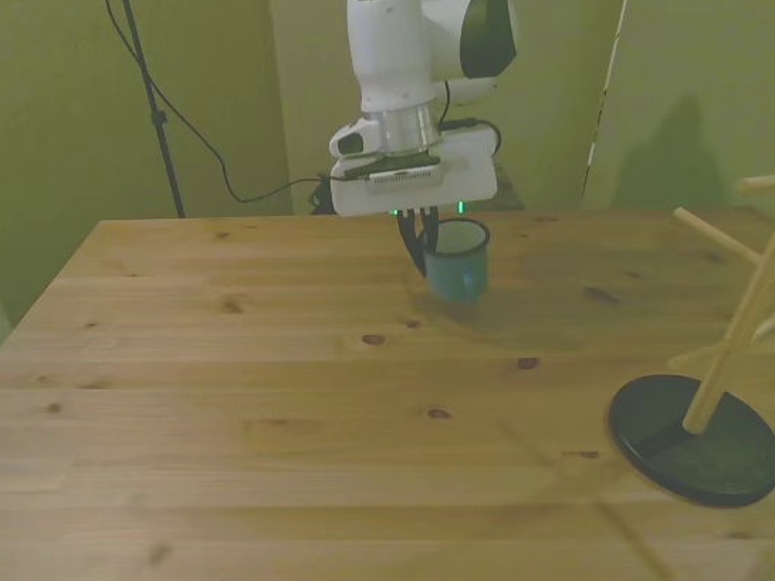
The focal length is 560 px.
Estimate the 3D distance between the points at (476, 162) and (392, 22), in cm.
18.1
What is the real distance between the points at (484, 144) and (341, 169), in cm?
16.9
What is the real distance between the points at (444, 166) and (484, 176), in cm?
4.7
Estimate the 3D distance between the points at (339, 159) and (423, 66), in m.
0.142
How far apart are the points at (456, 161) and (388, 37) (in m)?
0.160
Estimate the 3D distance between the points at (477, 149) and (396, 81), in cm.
12.2
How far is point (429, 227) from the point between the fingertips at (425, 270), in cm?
6.7
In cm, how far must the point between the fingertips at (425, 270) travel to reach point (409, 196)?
11.2
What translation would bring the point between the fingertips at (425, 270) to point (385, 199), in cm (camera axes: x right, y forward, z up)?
-5.6, -5.2, 8.8
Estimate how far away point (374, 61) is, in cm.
59.2
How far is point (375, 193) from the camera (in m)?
0.682
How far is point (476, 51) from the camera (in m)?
0.629
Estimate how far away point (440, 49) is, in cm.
64.2
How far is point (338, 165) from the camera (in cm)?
66.7
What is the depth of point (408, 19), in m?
0.577
